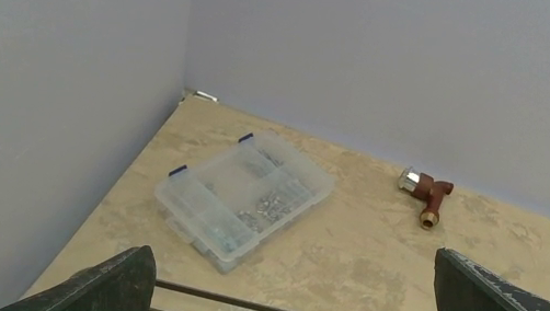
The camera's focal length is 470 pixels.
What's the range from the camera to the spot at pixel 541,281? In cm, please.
The depth is 63.4 cm.
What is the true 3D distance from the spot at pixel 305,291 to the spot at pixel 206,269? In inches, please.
Around 4.7 in.
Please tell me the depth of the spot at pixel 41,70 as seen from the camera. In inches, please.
Roughly 18.0 in.
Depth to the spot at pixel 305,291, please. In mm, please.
About 554 mm from the camera.
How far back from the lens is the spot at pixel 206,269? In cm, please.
The depth is 55.3 cm.
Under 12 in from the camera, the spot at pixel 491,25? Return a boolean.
False
